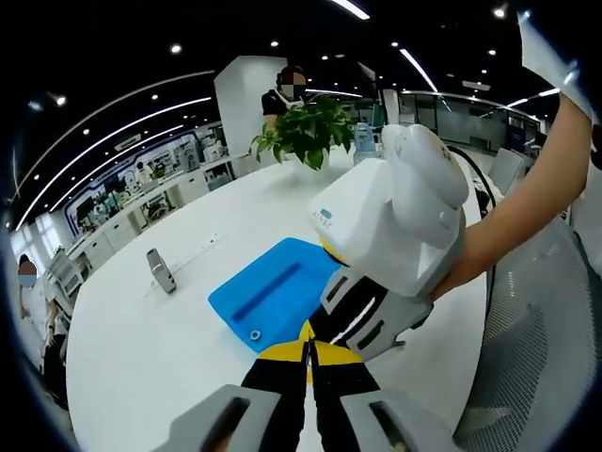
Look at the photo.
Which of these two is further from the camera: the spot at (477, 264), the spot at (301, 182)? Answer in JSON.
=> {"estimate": "spot at (301, 182)"}
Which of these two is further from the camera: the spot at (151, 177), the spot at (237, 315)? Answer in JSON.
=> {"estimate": "spot at (151, 177)"}
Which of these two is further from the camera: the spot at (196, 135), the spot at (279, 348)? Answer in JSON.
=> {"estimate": "spot at (196, 135)"}
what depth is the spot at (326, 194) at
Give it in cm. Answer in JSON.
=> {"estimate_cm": 9.7}
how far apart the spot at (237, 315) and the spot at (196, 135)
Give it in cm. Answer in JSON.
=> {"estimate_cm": 571.1}
